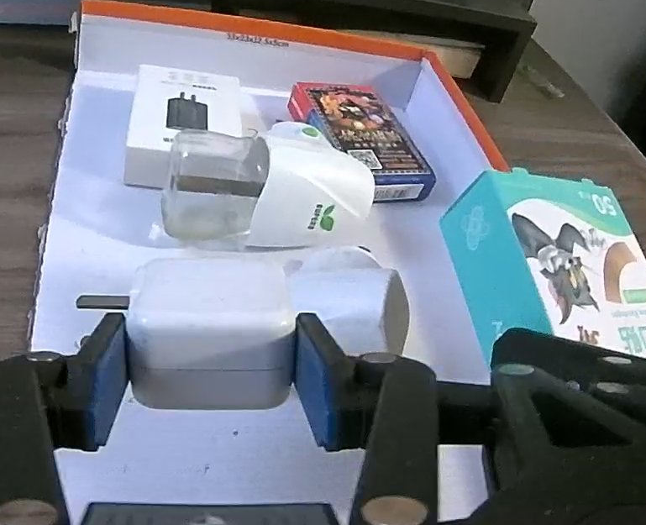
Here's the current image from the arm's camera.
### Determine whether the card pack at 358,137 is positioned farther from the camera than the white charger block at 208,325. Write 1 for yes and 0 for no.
1

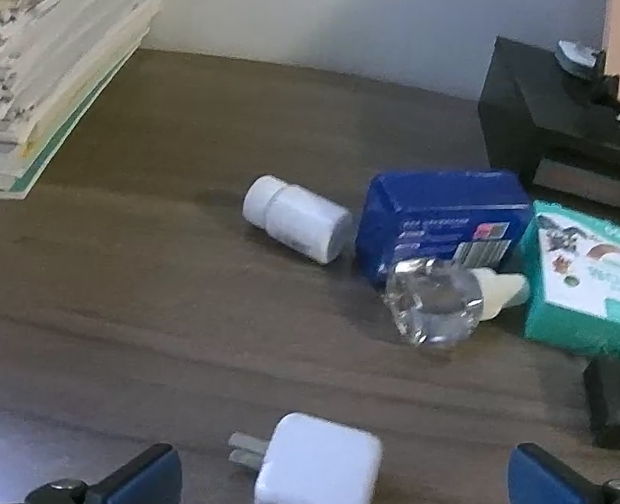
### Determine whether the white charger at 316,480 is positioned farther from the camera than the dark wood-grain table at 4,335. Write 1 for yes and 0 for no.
0

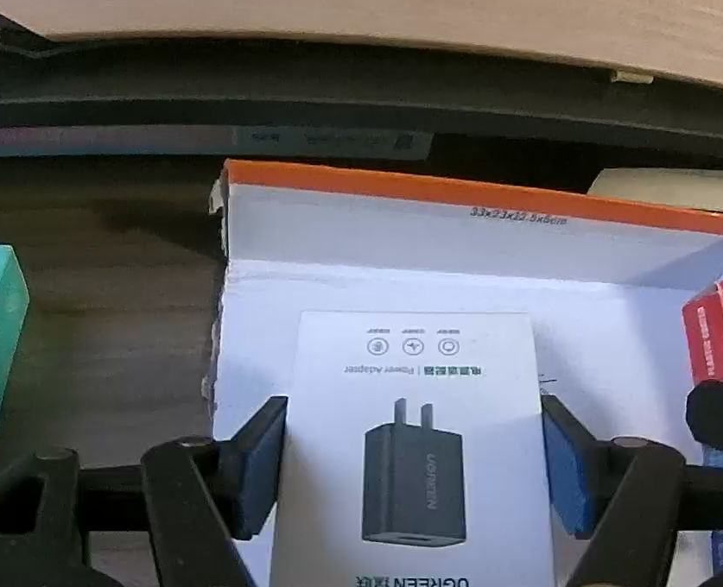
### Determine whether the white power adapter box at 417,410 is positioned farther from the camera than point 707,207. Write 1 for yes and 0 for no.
0

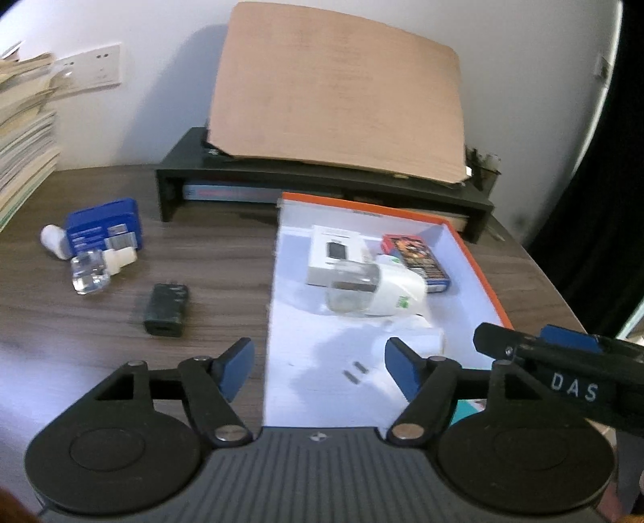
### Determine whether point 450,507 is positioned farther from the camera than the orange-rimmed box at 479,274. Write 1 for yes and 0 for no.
0

